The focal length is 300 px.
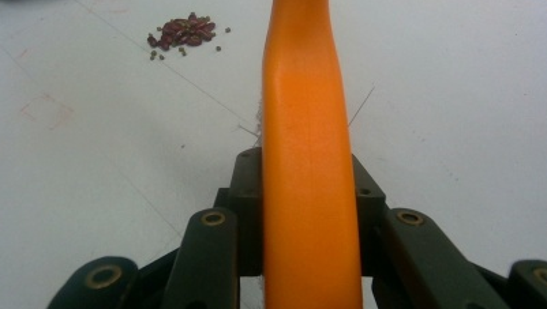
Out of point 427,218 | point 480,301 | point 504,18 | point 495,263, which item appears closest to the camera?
point 480,301

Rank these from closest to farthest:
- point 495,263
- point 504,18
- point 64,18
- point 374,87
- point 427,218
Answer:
1. point 427,218
2. point 495,263
3. point 374,87
4. point 504,18
5. point 64,18

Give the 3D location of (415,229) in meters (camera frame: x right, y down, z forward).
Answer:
(0.033, 0.017, 0.069)

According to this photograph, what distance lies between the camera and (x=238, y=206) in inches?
3.10

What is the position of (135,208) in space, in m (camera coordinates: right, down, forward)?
(-0.094, 0.037, 0.199)

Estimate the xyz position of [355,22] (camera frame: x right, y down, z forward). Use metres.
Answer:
(0.080, -0.130, 0.292)

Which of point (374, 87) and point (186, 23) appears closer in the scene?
point (374, 87)

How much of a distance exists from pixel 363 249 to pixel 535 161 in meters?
0.203

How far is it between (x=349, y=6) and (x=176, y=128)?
0.217 meters

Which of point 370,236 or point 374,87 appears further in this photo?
point 374,87

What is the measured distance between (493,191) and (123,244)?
24.3cm

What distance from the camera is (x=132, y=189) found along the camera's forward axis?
206 mm

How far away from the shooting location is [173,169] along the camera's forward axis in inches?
8.40

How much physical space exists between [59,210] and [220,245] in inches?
7.64

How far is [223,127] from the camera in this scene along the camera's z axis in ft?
0.760

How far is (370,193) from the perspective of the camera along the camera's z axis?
80 millimetres

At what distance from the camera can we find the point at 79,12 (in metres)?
0.318

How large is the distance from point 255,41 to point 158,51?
3.67 inches

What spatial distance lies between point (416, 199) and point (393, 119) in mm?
66

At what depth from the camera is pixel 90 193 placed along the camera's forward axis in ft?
0.673

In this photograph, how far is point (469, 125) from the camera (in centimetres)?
22.4

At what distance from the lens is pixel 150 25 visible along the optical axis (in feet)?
0.988

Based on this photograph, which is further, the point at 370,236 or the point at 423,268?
the point at 370,236
